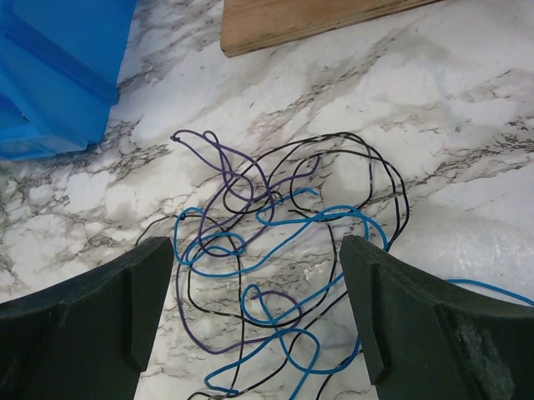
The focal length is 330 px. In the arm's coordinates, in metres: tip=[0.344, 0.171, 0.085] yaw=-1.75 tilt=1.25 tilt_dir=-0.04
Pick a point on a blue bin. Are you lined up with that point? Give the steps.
Blue bin: pixel (62, 46)
Going straight down, the gripper lands at: (303, 266)
Error right in the image ≈ -0.179 m
Error up in the image ≈ 0.187 m
Image right, in the arm's axes = (cos(yaw), sin(yaw)) = (cos(-1.75), sin(-1.75)) = (-0.178, -0.984)
Image up, in the arm's axes = (-sin(yaw), cos(yaw)) = (0.984, -0.178)
Move = error right × image right + error up × image up = -0.179 × (-0.178, -0.984) + 0.187 × (0.984, -0.178) = (0.216, 0.143) m
New position = tip + move = (0.344, 0.171) + (0.216, 0.143) = (0.560, 0.314) m
Distance to move = √(0.216² + 0.143²) = 0.259 m
Lined up (within 0.02 m)? 0.259 ≥ 0.02, so no
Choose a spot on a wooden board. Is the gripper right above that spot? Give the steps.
Wooden board: pixel (254, 24)
Going straight down, the gripper lands at: (303, 266)
Error right in the image ≈ -0.024 m
Error up in the image ≈ 0.192 m
Image right, in the arm's axes = (cos(yaw), sin(yaw)) = (cos(-1.75), sin(-1.75)) = (-0.178, -0.984)
Image up, in the arm's axes = (-sin(yaw), cos(yaw)) = (0.984, -0.178)
Move = error right × image right + error up × image up = -0.024 × (-0.178, -0.984) + 0.192 × (0.984, -0.178) = (0.193, -0.011) m
New position = tip + move = (0.344, 0.171) + (0.193, -0.011) = (0.537, 0.160) m
Distance to move = √(0.193² + (-0.011)²) = 0.193 m
Lined up (within 0.02 m)? 0.193 ≥ 0.02, so no
